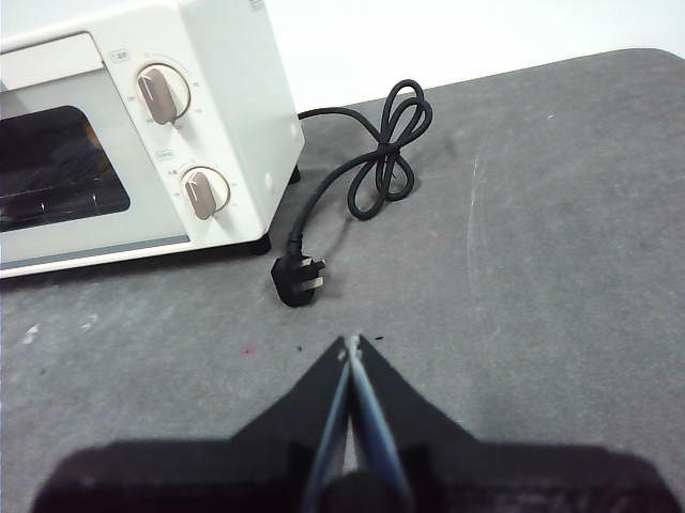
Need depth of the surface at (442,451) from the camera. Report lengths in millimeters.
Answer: Maybe 56 mm.
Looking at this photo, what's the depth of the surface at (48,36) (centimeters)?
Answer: The surface at (48,36) sits about 30.8 cm away.
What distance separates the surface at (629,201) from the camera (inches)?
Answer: It's roughly 14.6 in from the lens.
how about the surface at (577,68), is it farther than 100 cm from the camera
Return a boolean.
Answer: False
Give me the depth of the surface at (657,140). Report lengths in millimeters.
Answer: 441 mm, roughly.
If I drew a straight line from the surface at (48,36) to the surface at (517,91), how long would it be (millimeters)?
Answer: My estimate is 526 mm.
